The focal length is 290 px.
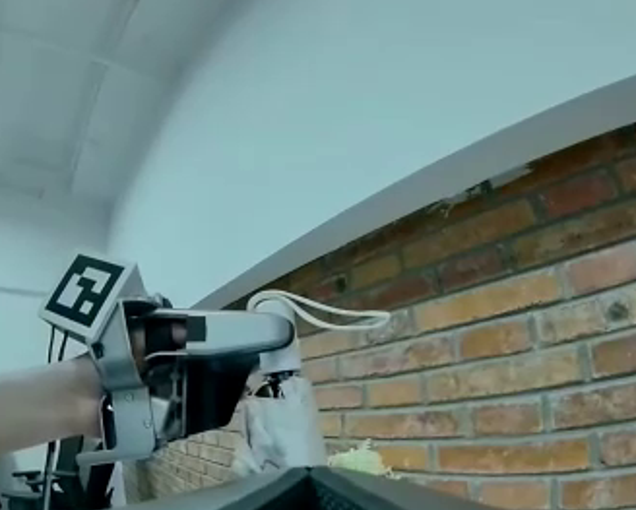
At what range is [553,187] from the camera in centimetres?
37.0

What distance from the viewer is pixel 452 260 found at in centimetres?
45.3

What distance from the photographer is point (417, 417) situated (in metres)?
0.414

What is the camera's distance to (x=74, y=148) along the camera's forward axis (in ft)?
6.331

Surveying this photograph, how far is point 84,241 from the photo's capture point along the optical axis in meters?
2.335

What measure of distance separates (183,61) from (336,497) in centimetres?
214.2

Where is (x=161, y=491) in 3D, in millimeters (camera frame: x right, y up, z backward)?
(-787, -1121, -1037)

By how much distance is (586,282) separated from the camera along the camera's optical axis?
0.311 m

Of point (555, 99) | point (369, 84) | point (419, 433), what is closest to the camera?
point (555, 99)

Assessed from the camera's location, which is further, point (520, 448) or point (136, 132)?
point (136, 132)

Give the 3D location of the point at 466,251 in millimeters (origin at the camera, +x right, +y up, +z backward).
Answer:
(234, 12, -441)

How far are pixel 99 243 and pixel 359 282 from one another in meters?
2.811

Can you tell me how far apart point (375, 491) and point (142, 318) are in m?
0.184

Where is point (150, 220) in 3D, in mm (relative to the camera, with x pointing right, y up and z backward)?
(-768, 183, -1269)

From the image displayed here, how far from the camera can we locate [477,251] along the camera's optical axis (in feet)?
1.406

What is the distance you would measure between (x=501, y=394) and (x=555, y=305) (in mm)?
147

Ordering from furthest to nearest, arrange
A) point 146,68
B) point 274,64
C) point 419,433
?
1. point 146,68
2. point 274,64
3. point 419,433

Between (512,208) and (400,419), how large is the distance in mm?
387

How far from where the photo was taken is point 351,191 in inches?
17.83

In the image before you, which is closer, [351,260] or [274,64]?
[351,260]

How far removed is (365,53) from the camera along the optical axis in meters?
0.515

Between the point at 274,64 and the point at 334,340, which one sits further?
the point at 274,64

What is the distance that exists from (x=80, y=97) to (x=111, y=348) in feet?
7.656
